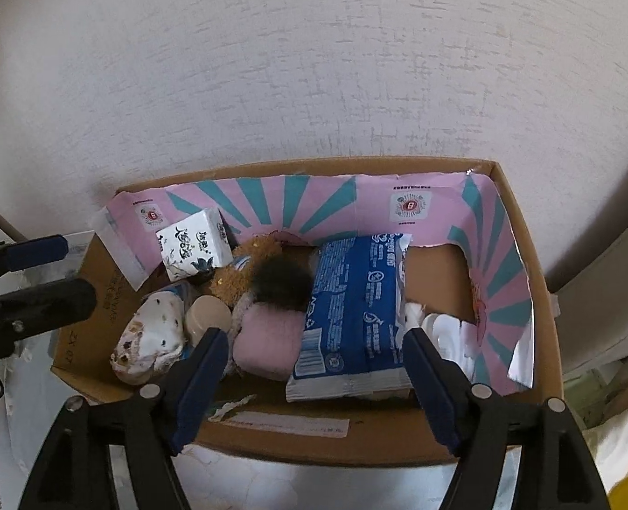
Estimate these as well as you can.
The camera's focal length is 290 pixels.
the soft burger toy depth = not in frame
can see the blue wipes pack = 1
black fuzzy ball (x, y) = <280, 285>
